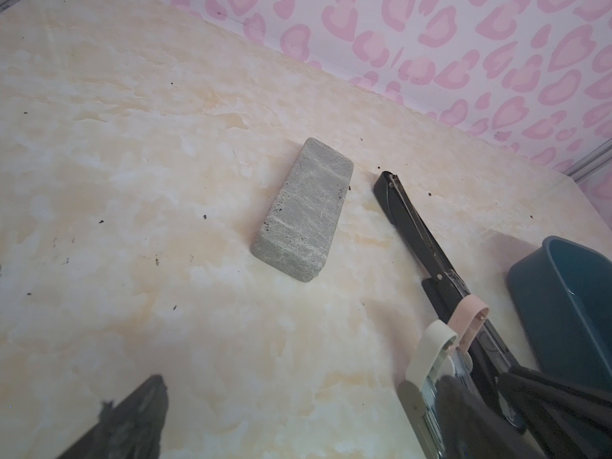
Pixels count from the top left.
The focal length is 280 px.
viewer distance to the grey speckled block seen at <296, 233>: 9.9 inches
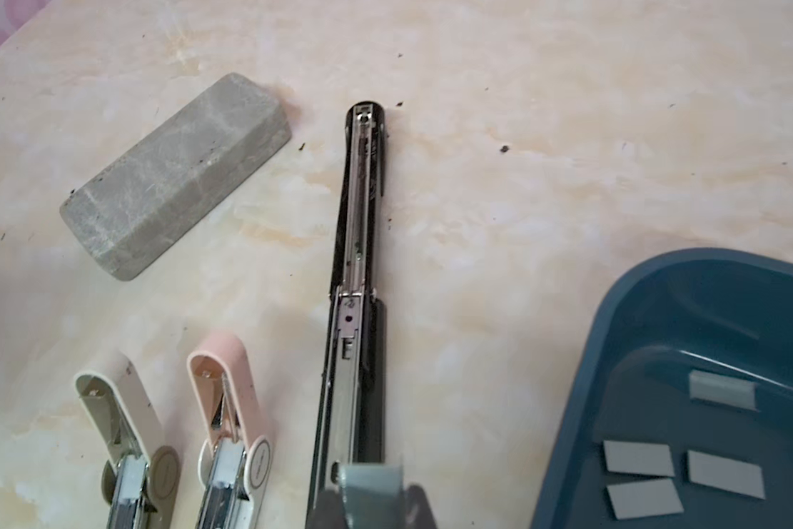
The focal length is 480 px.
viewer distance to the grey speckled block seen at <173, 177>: 12.7 inches
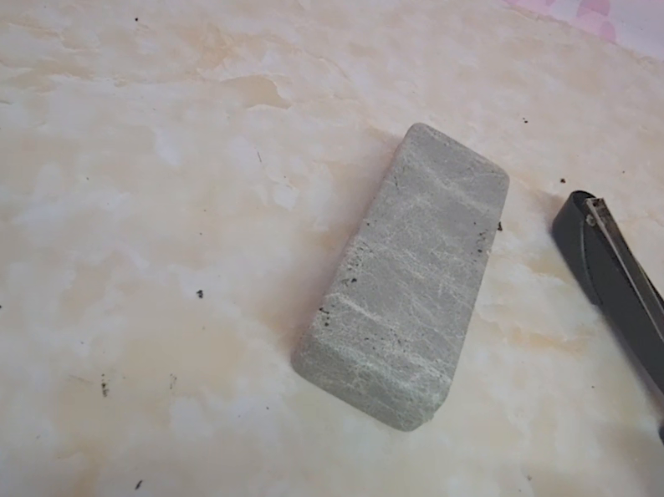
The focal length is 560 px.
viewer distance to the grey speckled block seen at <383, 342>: 9.3 inches
